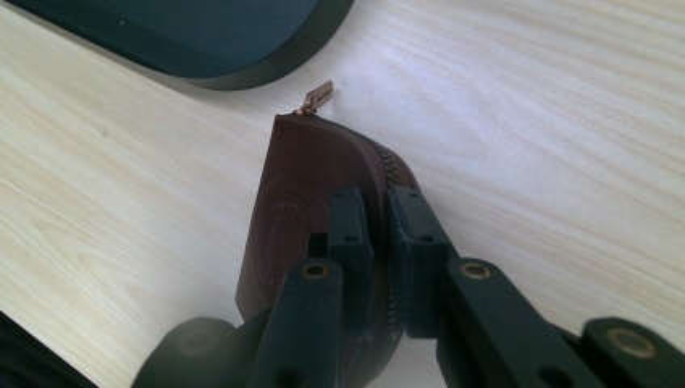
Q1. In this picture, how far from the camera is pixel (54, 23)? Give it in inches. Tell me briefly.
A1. 8.4 inches, roughly.

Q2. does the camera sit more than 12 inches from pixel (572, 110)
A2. no

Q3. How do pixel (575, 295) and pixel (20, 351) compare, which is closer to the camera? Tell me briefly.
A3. Pixel (575, 295), by the look of it.

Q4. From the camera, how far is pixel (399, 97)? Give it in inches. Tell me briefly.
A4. About 6.8 inches from the camera.

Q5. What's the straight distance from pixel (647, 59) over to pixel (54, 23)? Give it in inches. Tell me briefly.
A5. Just about 12.5 inches.

